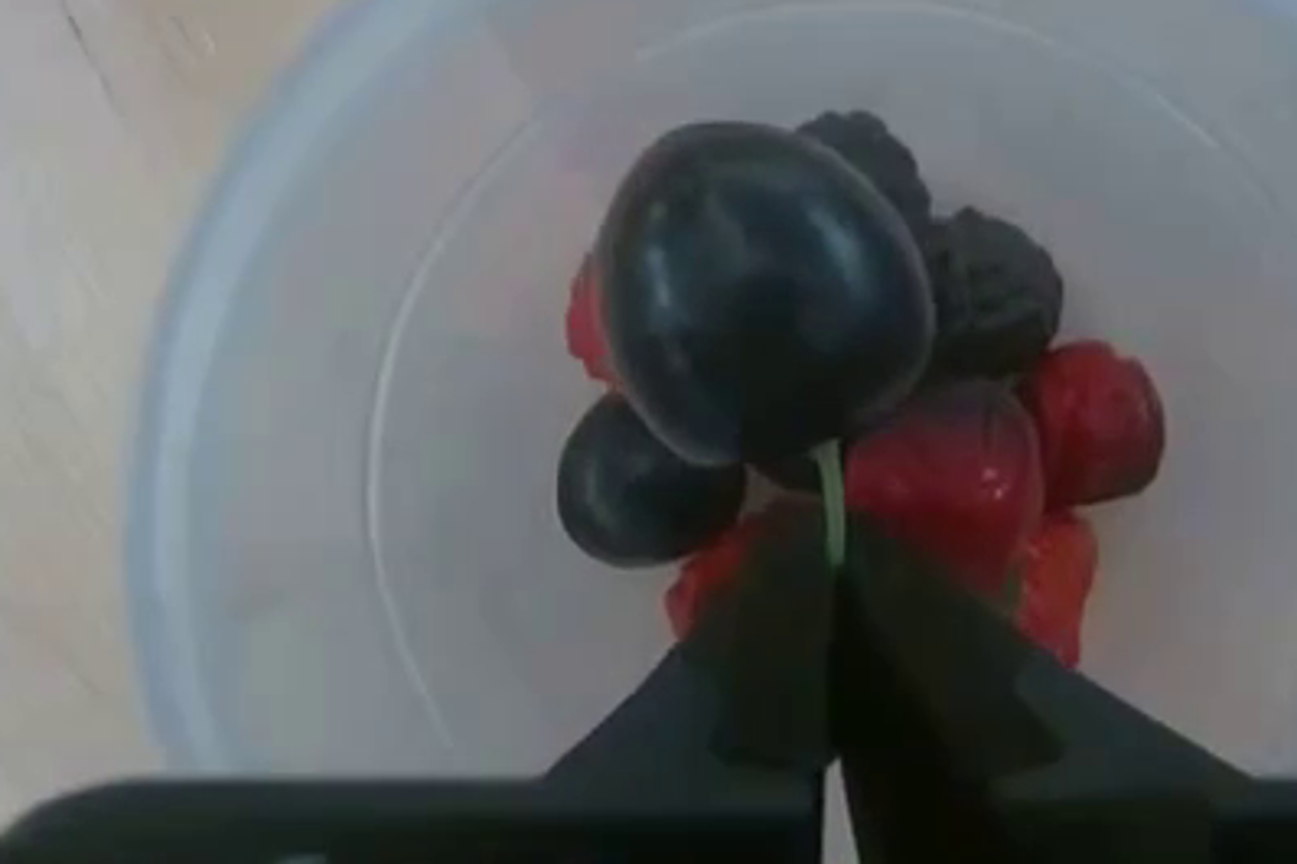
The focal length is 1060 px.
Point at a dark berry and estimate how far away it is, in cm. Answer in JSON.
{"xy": [995, 282], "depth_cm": 12.9}
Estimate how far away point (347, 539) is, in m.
0.167
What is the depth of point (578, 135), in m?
0.159
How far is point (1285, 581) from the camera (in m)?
0.150
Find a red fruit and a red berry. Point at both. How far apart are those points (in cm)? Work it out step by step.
Red fruit: at (1090, 396), depth ≈ 13.1 cm
Red berry: at (1060, 559), depth ≈ 12.9 cm
Difference across the image ≈ 2.0 cm
Depth difference = 13.1 − 12.9 = 0.2 cm
Total distance = √(difference across the image² + depth difference²) = √(2.0² + 0.2²) = 2.0 cm
